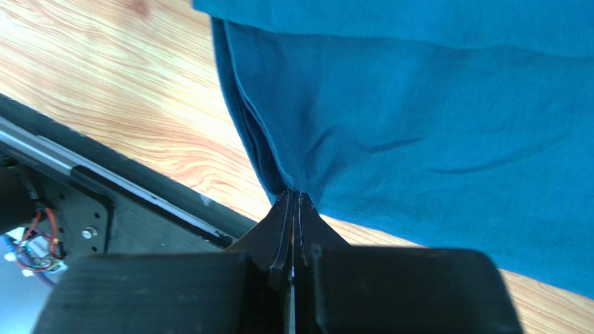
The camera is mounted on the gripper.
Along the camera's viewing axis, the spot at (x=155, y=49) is 208 mm out.
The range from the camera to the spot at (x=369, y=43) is 159 mm.
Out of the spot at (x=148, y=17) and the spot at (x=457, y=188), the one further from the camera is the spot at (x=148, y=17).
